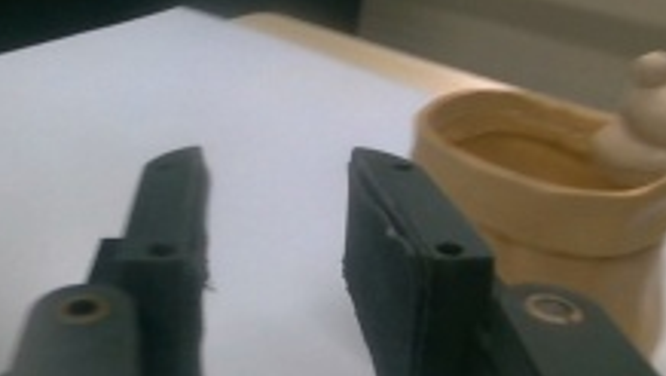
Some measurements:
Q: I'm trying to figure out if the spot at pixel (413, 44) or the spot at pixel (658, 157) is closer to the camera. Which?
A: The spot at pixel (658, 157).
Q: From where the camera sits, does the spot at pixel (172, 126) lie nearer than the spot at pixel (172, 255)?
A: No.
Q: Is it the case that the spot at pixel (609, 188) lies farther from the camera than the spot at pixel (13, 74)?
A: No.
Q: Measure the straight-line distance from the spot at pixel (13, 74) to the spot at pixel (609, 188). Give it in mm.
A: 379mm.
